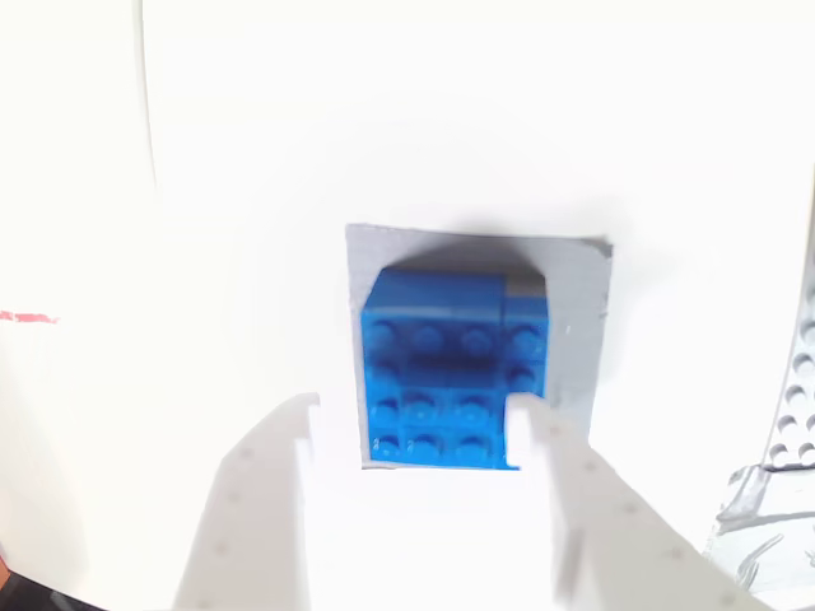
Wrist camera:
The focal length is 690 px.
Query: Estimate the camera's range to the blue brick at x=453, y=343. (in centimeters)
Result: 13.0 cm
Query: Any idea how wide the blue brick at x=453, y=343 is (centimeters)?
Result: 3.5 cm
